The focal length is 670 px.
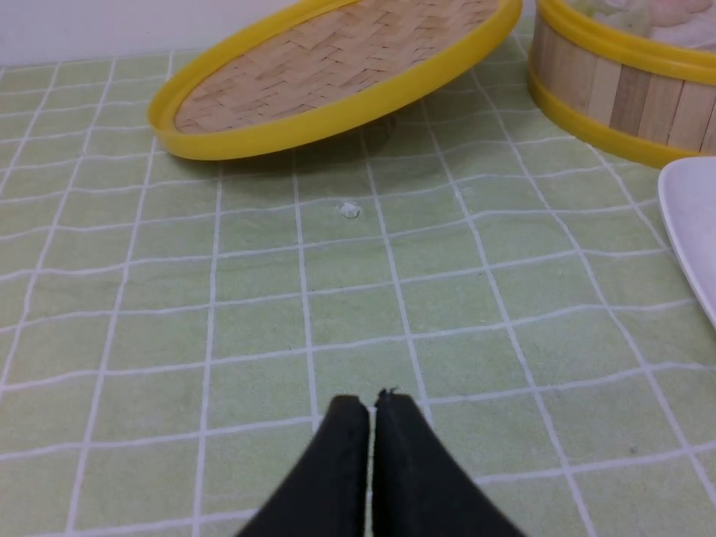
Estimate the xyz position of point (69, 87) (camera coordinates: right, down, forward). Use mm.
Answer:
(-232, -146, 546)

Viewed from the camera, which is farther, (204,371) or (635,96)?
(635,96)

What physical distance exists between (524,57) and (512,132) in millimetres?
117

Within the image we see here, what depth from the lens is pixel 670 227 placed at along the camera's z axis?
329 mm

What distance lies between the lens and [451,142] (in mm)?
446

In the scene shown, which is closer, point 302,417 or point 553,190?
point 302,417

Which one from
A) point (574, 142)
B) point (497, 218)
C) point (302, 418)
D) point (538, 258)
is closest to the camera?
point (302, 418)

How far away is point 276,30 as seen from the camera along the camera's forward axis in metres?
0.555

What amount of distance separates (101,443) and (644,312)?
0.251m

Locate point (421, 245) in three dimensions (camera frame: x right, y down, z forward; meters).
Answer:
(0.034, -0.012, 0.368)

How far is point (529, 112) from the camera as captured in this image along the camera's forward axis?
1.539 ft

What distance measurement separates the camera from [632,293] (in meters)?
0.329

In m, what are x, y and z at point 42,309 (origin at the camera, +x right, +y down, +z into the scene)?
(-0.162, 0.021, 0.348)

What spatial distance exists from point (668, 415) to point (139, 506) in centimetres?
21.4

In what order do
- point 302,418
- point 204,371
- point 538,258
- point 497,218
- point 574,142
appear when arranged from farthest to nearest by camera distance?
point 574,142 → point 497,218 → point 538,258 → point 204,371 → point 302,418

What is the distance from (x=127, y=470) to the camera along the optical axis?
0.272 meters

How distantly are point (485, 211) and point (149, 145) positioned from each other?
23.9 cm

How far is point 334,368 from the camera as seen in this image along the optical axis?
307 mm

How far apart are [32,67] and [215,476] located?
0.458 m

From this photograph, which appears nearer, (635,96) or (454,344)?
(454,344)

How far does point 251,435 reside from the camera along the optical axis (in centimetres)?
28.2

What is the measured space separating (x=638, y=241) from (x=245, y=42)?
13.79 inches

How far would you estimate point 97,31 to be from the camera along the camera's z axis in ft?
1.886
